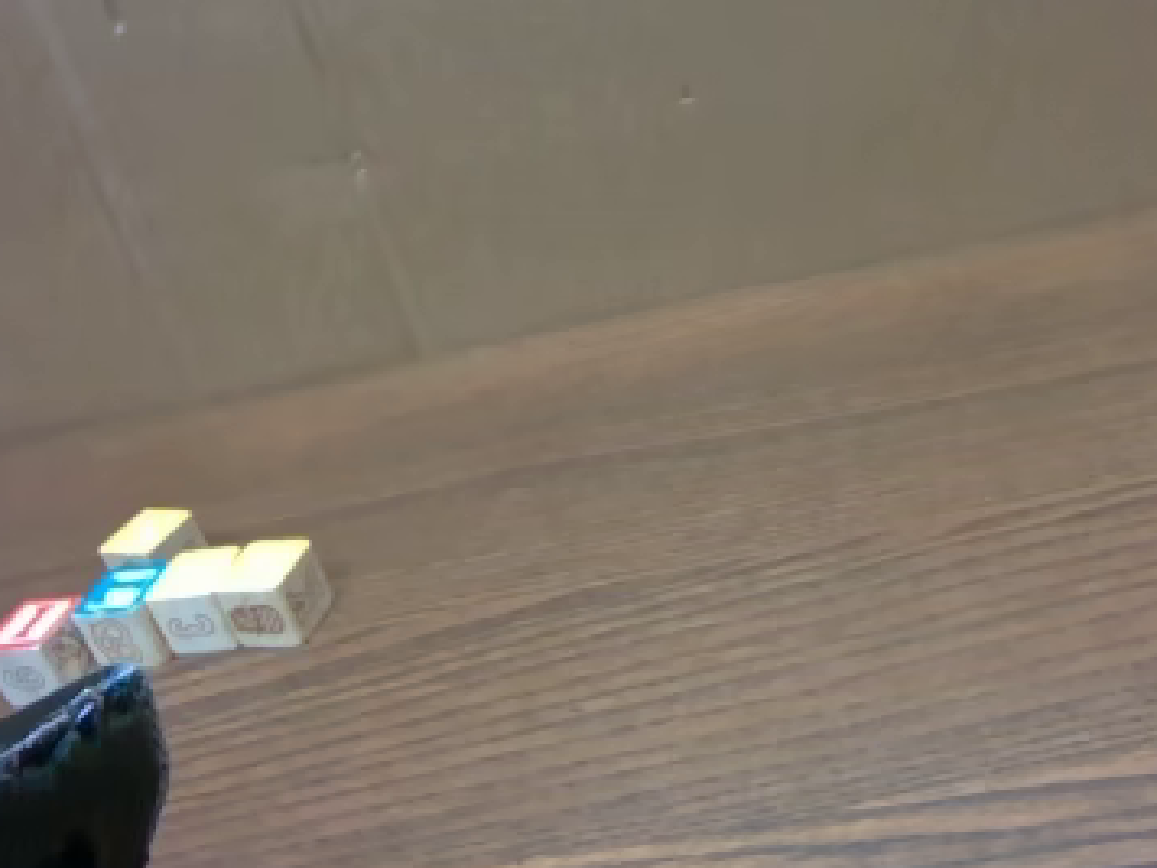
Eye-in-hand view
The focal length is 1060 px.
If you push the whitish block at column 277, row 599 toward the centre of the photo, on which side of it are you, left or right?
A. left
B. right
A
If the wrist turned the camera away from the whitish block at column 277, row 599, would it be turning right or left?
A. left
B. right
B
